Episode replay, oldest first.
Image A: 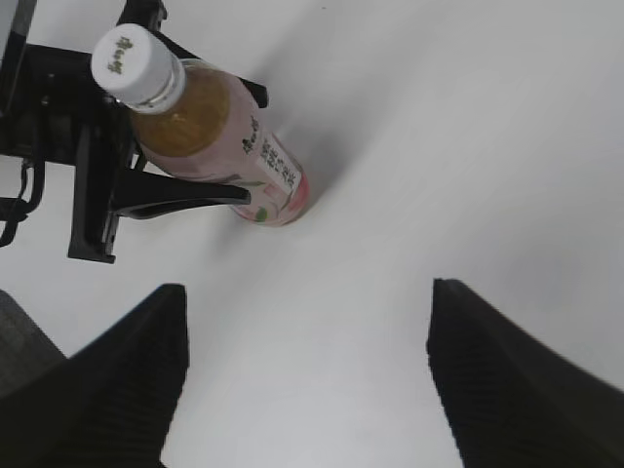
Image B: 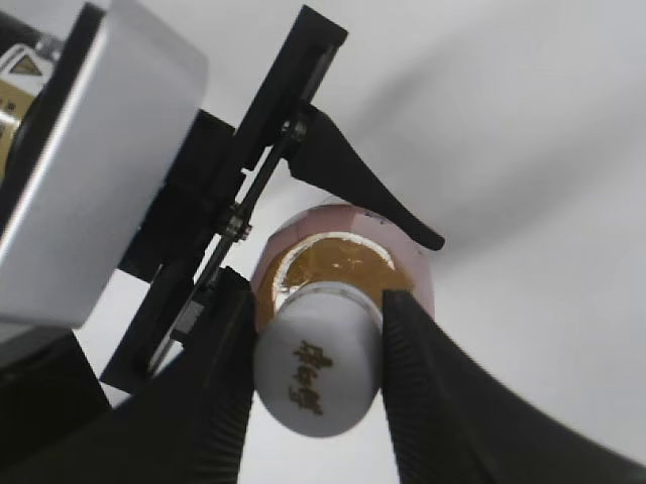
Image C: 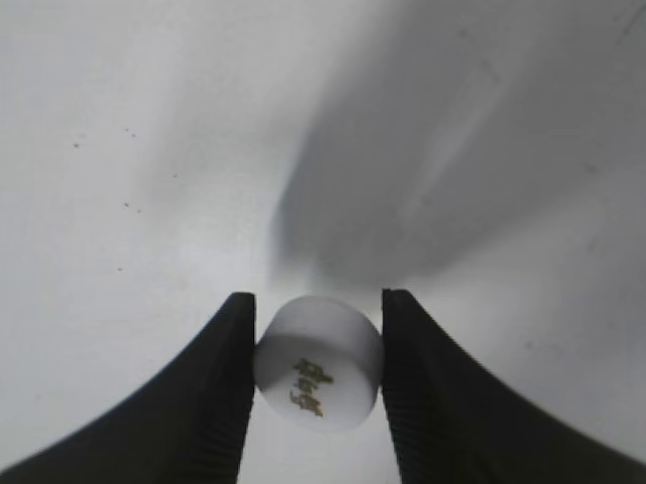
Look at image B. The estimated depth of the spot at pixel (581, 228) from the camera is 306mm.
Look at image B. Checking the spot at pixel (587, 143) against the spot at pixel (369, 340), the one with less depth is the spot at pixel (369, 340).
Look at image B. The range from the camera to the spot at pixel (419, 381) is 87mm.
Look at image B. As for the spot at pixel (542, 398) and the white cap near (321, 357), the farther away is the spot at pixel (542, 398).
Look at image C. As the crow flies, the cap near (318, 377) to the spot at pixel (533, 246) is 62mm.
